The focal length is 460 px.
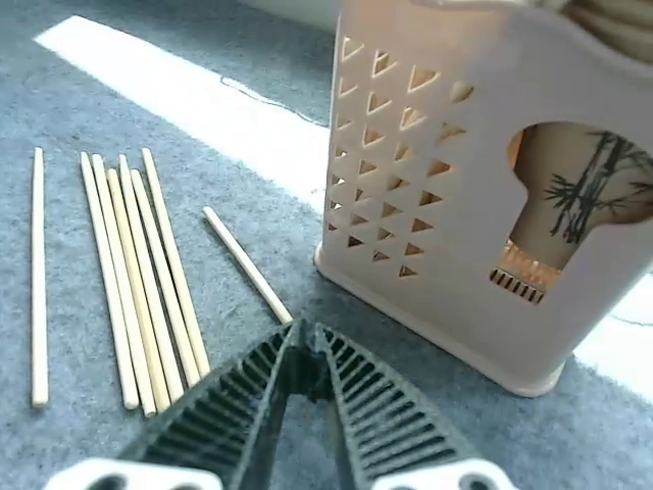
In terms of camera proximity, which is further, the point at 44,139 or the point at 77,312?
the point at 44,139

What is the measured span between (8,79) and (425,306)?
383mm

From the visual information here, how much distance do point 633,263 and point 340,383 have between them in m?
0.111

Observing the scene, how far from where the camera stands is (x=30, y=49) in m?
0.412

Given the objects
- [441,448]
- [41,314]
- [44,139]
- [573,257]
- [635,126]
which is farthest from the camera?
[44,139]

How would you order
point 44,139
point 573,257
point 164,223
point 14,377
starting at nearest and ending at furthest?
1. point 573,257
2. point 14,377
3. point 164,223
4. point 44,139

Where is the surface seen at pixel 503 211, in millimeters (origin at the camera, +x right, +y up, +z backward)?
(61, 13, -169)

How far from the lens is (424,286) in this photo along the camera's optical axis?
0.714 feet

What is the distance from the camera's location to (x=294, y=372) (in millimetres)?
121

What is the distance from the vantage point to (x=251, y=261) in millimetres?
255

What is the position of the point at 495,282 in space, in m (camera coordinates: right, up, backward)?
(0.066, -0.015, -0.194)

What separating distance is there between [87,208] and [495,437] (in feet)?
0.835

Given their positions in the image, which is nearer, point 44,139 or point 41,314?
point 41,314

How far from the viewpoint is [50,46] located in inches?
16.53

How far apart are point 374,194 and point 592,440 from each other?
14.6cm

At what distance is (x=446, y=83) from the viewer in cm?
15.4

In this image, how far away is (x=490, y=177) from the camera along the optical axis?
164 millimetres

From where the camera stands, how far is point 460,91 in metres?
0.154

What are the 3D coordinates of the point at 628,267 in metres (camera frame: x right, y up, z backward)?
(0.097, -0.007, -0.154)

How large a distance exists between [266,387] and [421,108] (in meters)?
0.112

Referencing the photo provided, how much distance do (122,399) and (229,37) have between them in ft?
1.284

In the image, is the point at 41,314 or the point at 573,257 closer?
the point at 573,257

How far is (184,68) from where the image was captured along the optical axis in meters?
0.415
